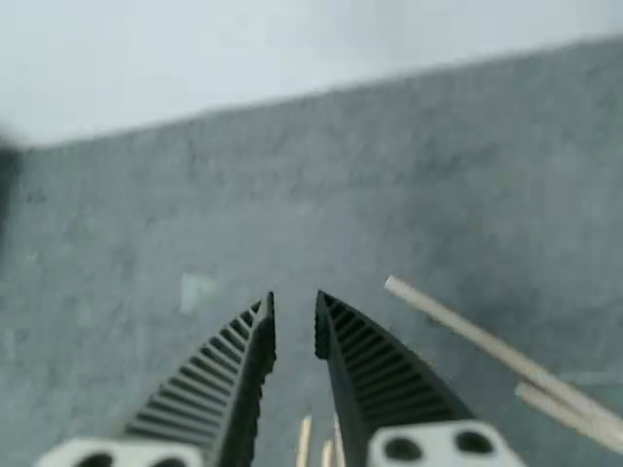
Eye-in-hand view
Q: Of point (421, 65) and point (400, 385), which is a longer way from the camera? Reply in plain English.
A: Point (421, 65) is more distant.
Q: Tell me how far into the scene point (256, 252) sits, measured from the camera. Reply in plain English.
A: Approximately 0.347m.
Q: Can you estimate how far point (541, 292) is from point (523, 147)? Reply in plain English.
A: About 0.118m, straight-line.
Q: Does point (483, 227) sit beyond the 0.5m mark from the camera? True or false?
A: False.
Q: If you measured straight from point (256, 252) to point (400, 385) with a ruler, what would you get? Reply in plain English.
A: Approximately 0.264m.
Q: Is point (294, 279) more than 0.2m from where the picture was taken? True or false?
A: True.
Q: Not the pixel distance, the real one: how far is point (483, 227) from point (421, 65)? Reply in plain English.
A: The distance is about 0.159m.
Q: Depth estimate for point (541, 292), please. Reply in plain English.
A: That's 0.307m.
